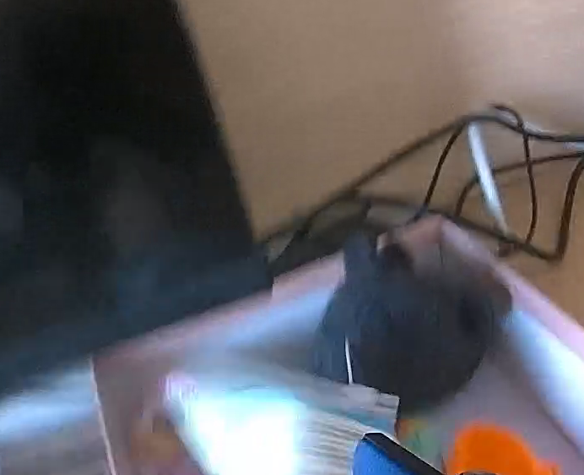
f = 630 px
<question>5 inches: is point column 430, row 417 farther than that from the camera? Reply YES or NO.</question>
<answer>YES.</answer>
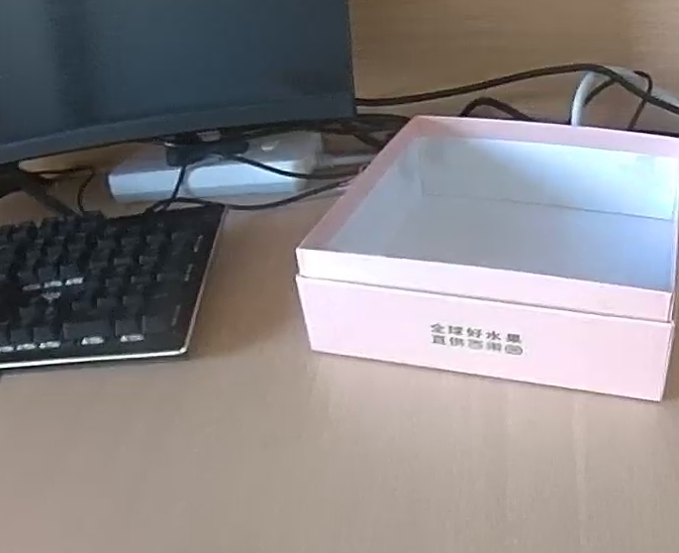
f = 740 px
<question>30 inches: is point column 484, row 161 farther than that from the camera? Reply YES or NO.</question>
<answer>NO.</answer>
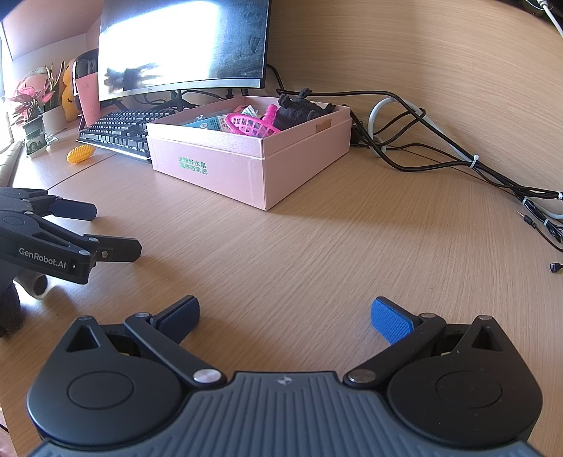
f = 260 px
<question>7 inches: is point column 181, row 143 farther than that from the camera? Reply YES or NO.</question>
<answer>YES.</answer>
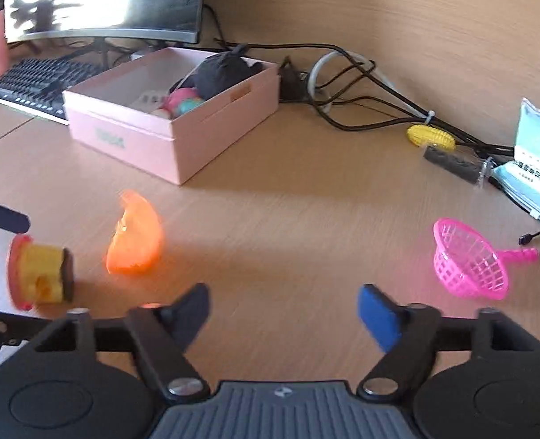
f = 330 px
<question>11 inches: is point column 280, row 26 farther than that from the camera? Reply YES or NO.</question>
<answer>YES.</answer>
